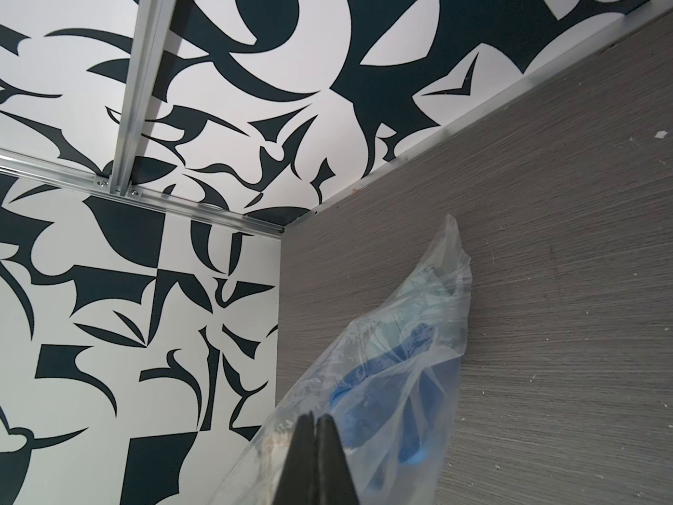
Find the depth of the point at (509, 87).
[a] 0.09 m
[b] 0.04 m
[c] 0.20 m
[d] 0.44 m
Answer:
[d] 0.44 m
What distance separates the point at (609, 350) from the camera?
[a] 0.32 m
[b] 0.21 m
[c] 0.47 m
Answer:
[a] 0.32 m
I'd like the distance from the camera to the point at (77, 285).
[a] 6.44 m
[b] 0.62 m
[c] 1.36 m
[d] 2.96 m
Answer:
[b] 0.62 m
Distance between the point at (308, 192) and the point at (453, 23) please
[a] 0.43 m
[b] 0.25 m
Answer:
[a] 0.43 m
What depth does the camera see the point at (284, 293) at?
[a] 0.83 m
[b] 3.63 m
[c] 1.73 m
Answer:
[a] 0.83 m
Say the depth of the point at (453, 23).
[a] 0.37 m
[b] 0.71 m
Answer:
[a] 0.37 m
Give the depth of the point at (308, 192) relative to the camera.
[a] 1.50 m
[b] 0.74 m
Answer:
[b] 0.74 m
